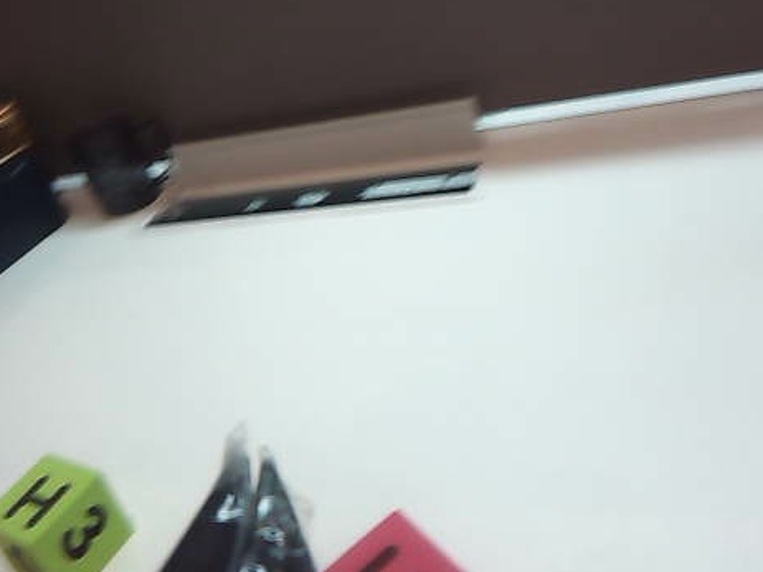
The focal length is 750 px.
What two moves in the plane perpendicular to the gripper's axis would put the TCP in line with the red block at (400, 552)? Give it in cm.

Right by 4 cm, down by 22 cm.

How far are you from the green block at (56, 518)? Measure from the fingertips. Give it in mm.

Approximately 363 mm.

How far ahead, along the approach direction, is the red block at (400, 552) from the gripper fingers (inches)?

Approximately 5 in.

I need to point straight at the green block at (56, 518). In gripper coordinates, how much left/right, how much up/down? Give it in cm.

Left by 14 cm, down by 28 cm.

